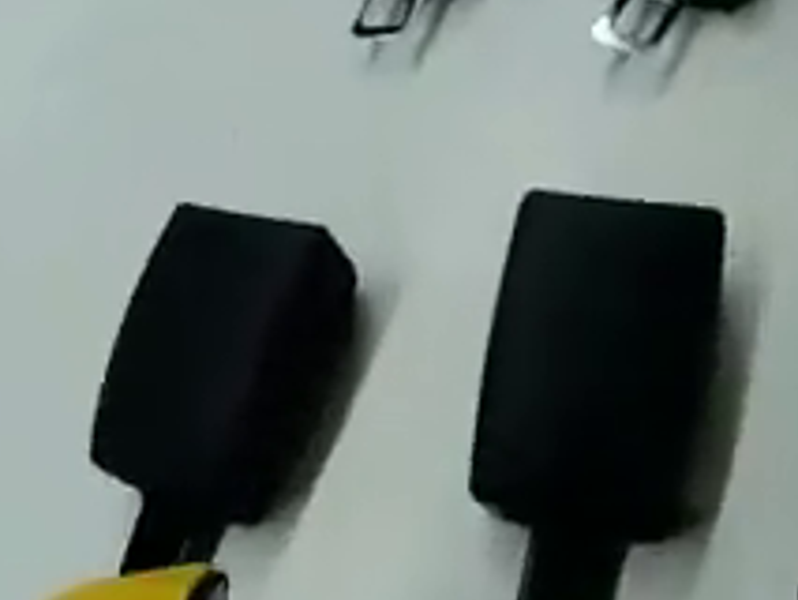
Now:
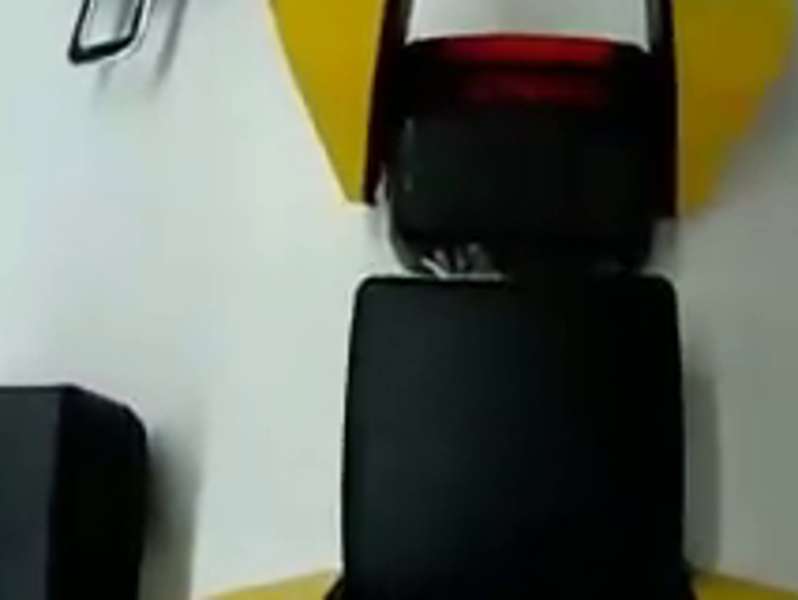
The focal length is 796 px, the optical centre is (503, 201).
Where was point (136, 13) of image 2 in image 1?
[407, 10]
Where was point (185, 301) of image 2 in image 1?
[406, 213]
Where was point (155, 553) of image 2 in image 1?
[339, 374]
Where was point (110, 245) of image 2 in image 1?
[357, 165]
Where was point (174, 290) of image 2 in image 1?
[400, 204]
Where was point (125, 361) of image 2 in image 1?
[351, 244]
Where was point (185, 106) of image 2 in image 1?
[433, 82]
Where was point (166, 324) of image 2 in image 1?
[389, 225]
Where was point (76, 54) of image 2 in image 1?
[358, 29]
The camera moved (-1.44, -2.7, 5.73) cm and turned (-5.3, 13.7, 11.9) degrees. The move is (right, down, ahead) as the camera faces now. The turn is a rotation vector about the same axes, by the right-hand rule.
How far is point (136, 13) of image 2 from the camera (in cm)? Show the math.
Match in image 1: (407, 10)
Lens distortion: too large to triangulate
Depth by eye ~ 19.0 cm
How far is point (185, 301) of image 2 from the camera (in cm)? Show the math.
Match in image 1: (406, 213)
Lens distortion: too large to triangulate
Depth by eye ~ 15.8 cm
